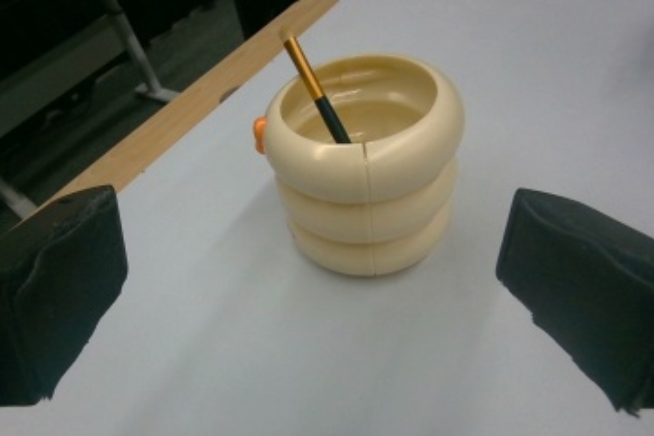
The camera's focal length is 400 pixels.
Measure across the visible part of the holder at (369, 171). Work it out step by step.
True span ≈ 12.7 cm
Opposite edges: (331, 269), (376, 56)
Span in pixels = √((376 - 331)² + (269 - 56)²) = 218 px
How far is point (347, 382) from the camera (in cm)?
20.7
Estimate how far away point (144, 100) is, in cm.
178.7
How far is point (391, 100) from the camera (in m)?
0.241
